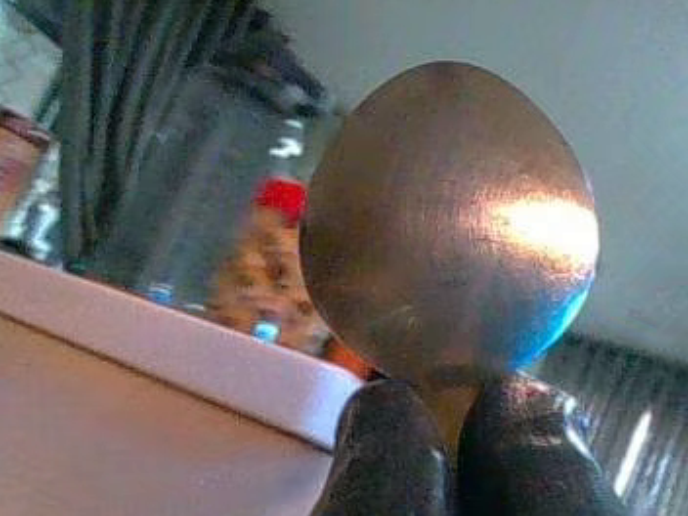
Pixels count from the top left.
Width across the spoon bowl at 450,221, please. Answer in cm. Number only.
4.4
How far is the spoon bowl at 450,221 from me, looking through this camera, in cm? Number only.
10.4
